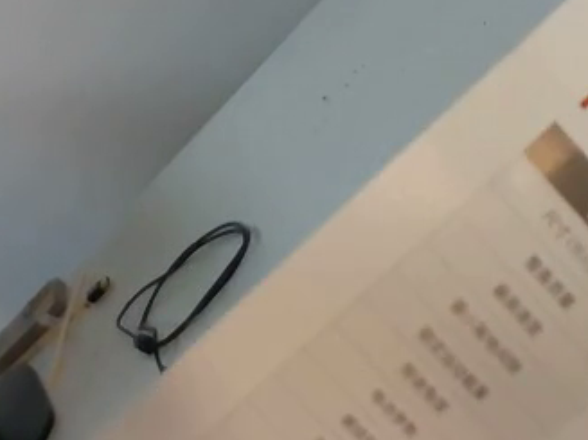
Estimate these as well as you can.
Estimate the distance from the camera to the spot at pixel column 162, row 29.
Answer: ~1.39 meters.
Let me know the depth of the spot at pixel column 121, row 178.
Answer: ~1.50 meters.
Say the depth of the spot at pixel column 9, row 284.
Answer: ~1.58 meters.
